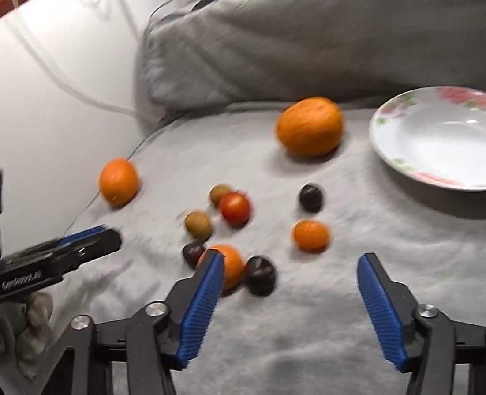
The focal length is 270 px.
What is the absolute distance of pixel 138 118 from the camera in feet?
1.713

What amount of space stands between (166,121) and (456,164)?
1.681 ft

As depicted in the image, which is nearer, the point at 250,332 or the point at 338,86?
the point at 250,332

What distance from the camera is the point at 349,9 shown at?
0.234 m

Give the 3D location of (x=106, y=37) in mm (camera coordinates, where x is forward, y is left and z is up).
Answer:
(419, 283, 303)

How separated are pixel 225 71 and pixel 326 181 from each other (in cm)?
26.7

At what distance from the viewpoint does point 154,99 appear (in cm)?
47.8

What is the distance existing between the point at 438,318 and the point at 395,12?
0.986 feet

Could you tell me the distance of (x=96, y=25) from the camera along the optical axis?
15.37 inches

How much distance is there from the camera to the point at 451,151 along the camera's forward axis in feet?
0.679

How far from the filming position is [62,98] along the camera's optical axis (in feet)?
1.254

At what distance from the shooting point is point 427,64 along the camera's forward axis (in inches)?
9.14

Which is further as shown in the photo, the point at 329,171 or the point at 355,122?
the point at 355,122

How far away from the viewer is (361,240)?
7.64 inches

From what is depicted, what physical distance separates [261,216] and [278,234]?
0.099 ft

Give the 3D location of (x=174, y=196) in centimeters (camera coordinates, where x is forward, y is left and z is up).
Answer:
(34.2, 8.9, 0.1)

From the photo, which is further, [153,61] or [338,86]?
[153,61]

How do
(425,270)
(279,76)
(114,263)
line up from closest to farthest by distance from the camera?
(425,270) < (114,263) < (279,76)

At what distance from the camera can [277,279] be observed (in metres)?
0.199

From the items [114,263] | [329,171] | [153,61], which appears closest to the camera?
[329,171]

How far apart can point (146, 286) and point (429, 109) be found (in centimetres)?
36.0

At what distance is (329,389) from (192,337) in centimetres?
10.6

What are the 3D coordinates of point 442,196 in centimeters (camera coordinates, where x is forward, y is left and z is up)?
(18.4, -16.6, -0.1)
